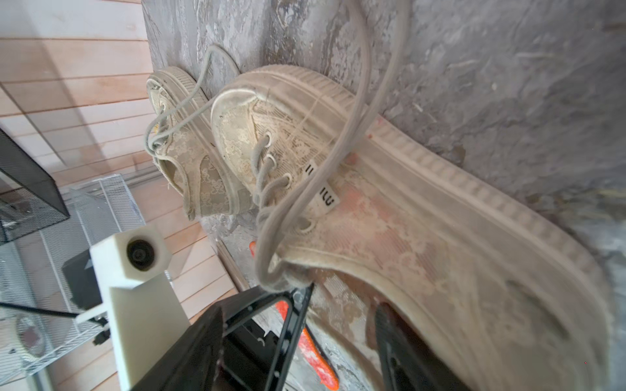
how far away is point <278, 113> from the camera in this shot
A) 58.2 centimetres
B) 6.2 centimetres
C) 27.6 centimetres
D) 13.0 centimetres
D) 13.0 centimetres
Say the depth of point <62, 329>.
A) 97.0 centimetres
B) 49.6 centimetres
C) 25.3 centimetres
B) 49.6 centimetres
Work out how far point <223, 36> is from the camera's viewpoint.
A) 21.8 centimetres
B) 70.6 centimetres
C) 39.2 centimetres
A) 21.8 centimetres
Which one is closer up, point <437, 54> or point <104, 166>?
A) point <104, 166>
B) point <437, 54>
B) point <437, 54>
